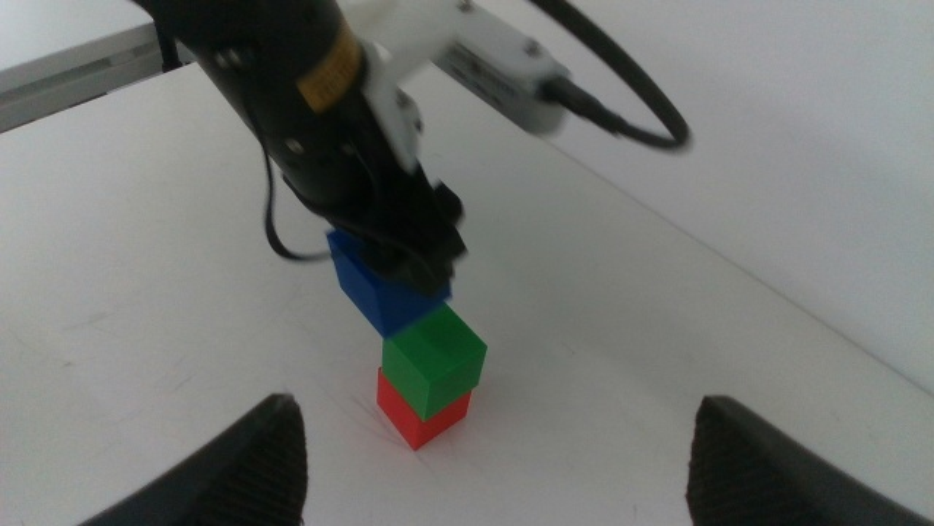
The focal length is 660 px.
**Quick one: fingertip distance to the blue cube @ (x=381, y=287)? Give it in cm.**
22.2 centimetres

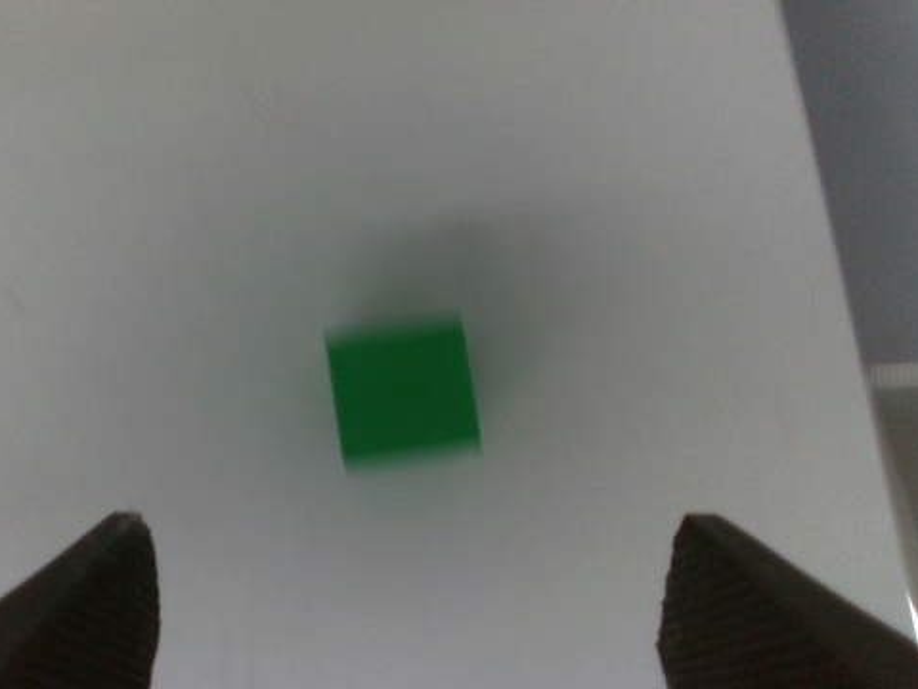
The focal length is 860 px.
**Quick one: fingertip distance to the green cube? Give it in cm.**
17.9 centimetres

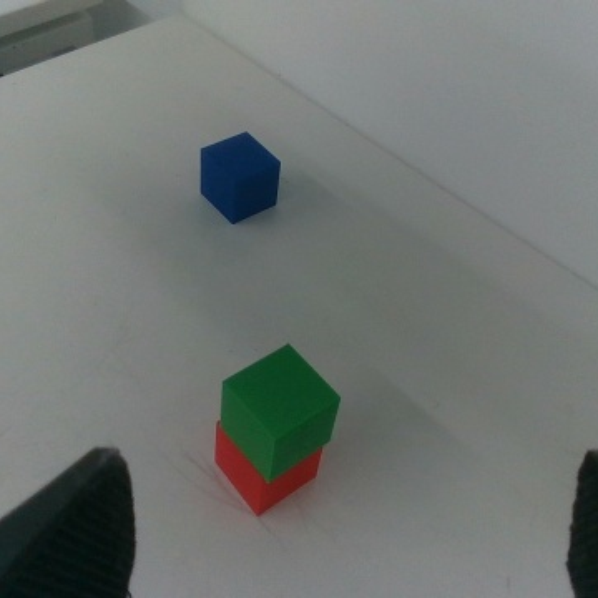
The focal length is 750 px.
**Quick one: fingertip distance to the green cube @ (x=279, y=407)? Give it in cm.**
30.6 centimetres

